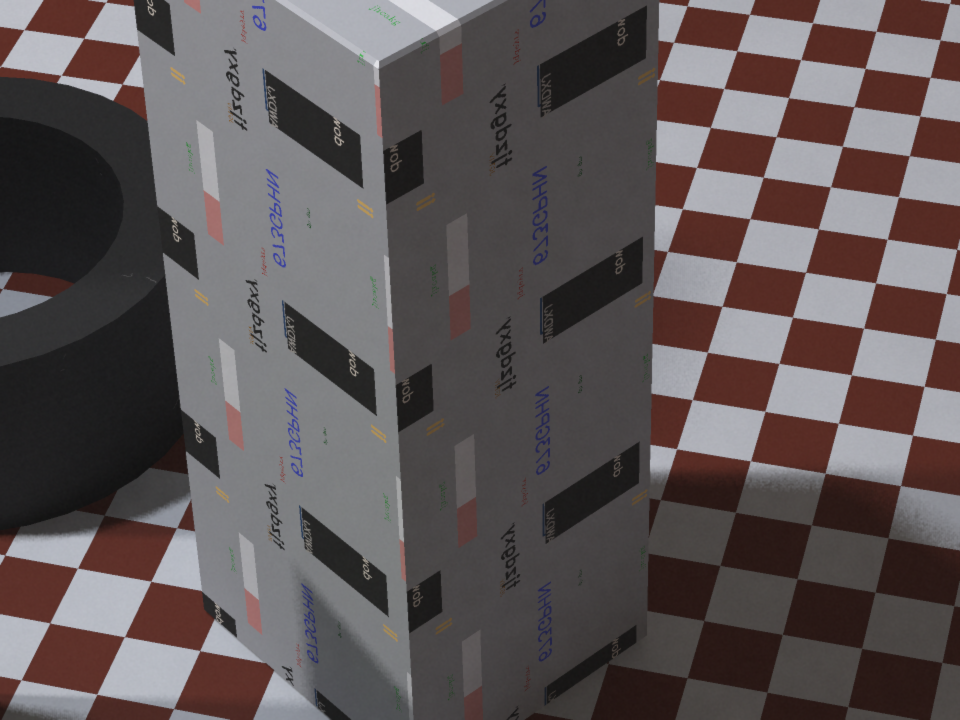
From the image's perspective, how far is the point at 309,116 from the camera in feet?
1.782

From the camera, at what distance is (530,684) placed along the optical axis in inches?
25.52

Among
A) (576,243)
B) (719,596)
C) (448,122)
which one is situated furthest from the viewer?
(719,596)

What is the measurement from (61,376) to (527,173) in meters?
0.159

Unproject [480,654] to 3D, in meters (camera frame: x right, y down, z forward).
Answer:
(0.000, 0.059, 0.629)

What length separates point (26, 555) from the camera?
69.5cm

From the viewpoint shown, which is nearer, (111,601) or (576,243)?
(576,243)

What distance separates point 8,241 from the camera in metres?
0.762

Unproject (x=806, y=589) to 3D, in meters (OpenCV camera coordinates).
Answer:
(0.071, 0.050, 0.681)

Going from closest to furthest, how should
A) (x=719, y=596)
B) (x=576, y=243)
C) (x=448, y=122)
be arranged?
1. (x=448, y=122)
2. (x=576, y=243)
3. (x=719, y=596)

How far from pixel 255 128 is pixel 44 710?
0.529ft

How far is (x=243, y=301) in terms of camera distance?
1.955ft

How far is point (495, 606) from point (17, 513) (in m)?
0.131

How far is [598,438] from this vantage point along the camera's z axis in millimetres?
619

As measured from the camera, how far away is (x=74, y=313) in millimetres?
682

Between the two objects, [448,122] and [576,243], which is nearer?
[448,122]

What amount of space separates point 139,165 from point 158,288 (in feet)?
0.141

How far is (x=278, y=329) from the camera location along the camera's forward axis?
590 mm

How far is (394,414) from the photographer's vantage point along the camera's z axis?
57.0 cm

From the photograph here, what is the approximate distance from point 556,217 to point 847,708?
0.471 ft

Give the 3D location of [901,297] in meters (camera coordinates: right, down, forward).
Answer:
(0.102, -0.015, 0.754)

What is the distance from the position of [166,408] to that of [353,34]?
205 millimetres

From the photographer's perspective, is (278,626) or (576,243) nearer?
(576,243)
